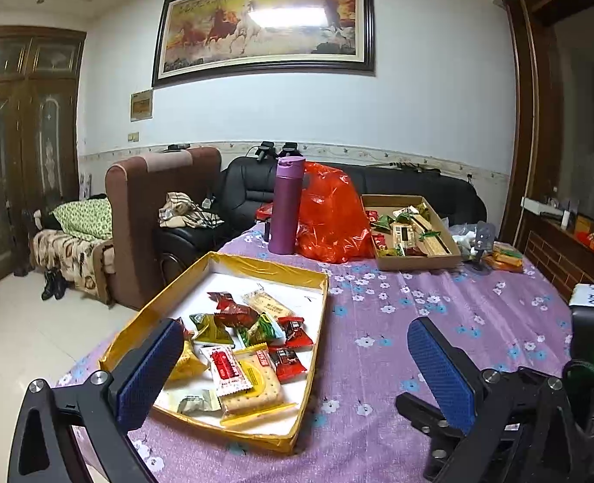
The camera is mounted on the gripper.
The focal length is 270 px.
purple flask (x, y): (287, 207)
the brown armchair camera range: 4.5 ft.
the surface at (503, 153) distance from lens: 5.0 ft.
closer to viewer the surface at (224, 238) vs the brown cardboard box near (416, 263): The brown cardboard box near (416, 263).
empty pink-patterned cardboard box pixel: No empty pink-patterned cardboard box in this image.
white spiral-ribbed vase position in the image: White spiral-ribbed vase not visible.
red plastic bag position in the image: (334, 213)
